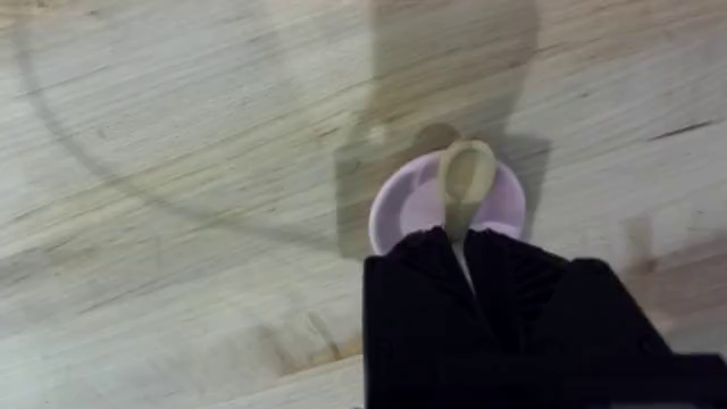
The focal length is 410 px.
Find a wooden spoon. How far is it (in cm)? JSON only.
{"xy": [466, 181], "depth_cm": 19.2}
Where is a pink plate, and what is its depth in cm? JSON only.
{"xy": [400, 205], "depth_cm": 20.9}
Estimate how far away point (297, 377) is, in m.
0.271
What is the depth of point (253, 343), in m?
0.253
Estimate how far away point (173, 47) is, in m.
0.170
